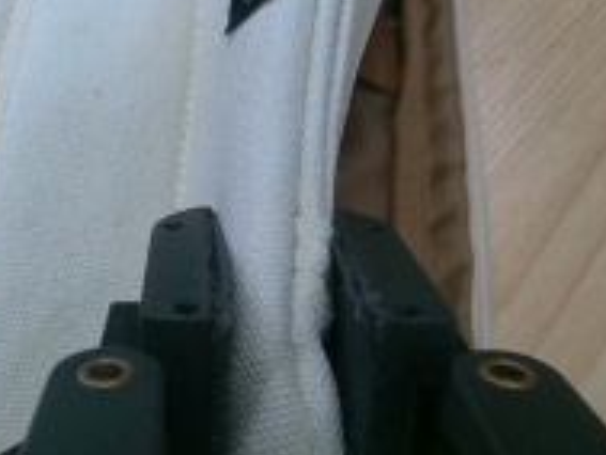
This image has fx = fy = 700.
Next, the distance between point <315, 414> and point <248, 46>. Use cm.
7 centimeters
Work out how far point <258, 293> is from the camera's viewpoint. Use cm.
10 centimeters
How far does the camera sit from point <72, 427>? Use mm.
64 millimeters
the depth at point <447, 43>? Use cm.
19 centimeters
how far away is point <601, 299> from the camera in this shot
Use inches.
6 inches
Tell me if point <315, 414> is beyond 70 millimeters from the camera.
Yes
